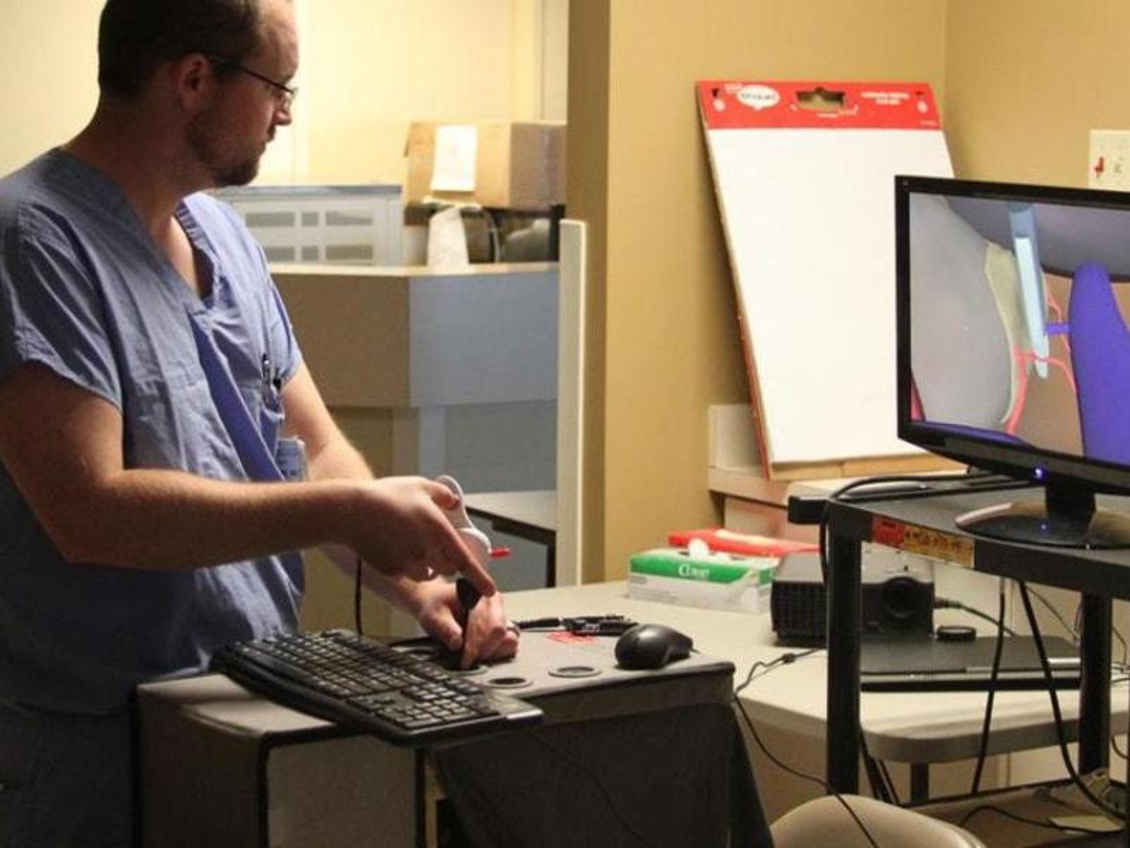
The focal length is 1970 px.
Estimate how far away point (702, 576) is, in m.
2.848
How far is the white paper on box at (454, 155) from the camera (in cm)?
695.7
